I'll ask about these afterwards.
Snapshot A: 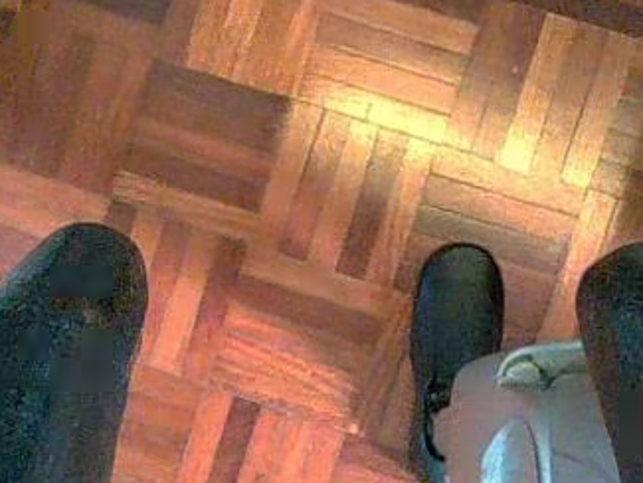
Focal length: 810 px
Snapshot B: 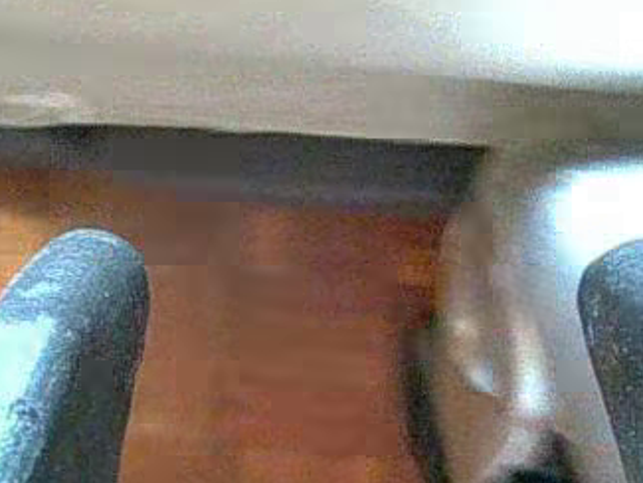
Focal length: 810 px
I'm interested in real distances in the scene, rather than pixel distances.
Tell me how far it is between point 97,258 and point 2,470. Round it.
4 cm

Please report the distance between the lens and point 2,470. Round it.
6 cm

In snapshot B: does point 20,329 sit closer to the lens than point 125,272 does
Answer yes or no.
yes

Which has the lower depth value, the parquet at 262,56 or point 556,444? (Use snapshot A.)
point 556,444

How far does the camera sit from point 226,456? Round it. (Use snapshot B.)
62 cm

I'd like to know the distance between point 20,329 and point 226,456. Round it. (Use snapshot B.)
57 cm

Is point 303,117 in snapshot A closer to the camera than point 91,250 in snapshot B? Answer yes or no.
no

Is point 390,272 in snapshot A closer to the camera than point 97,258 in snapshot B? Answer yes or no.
no

